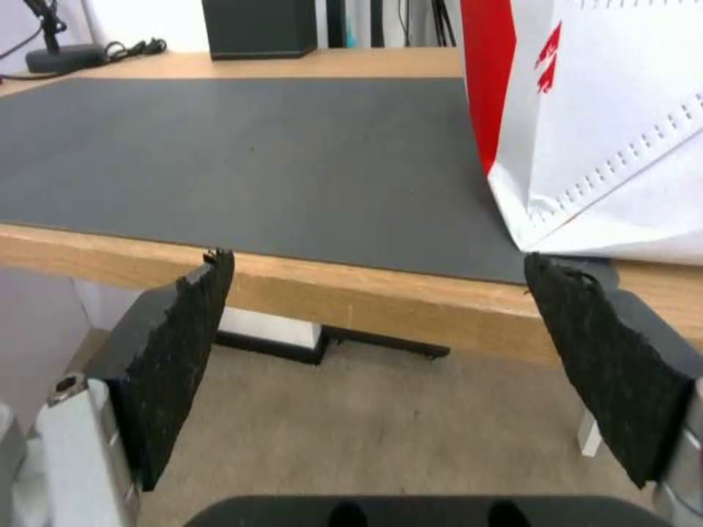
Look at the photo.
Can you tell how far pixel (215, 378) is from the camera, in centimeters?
122.0 centimeters
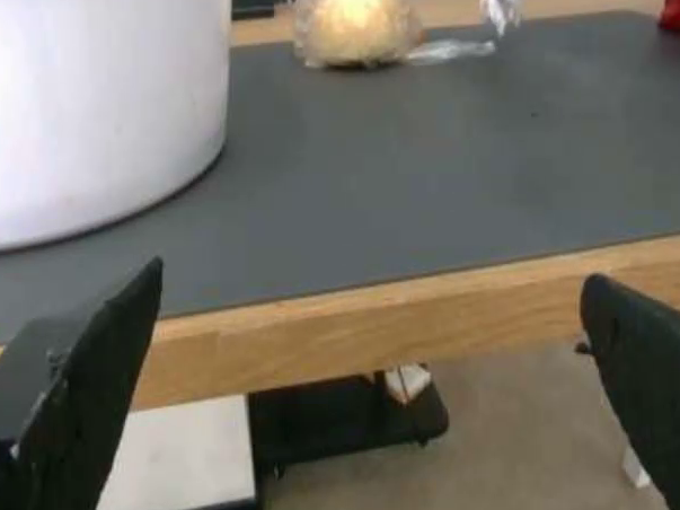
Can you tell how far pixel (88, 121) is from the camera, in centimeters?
23.0 centimeters
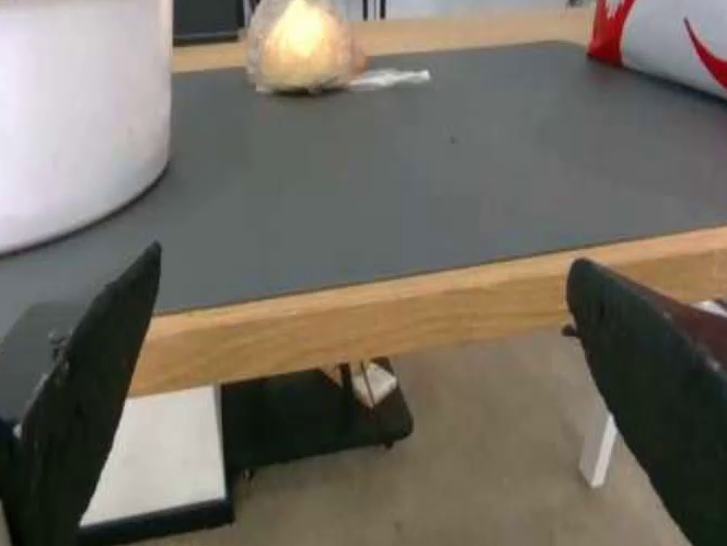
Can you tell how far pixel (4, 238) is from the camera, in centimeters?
24.5 centimeters
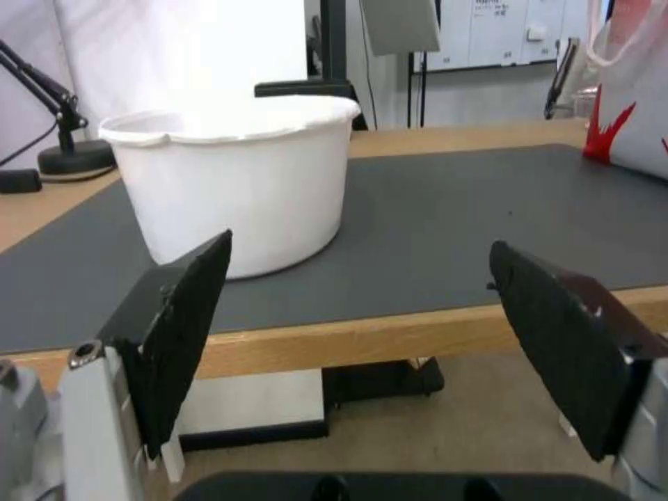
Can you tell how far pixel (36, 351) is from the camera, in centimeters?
23.3 centimeters
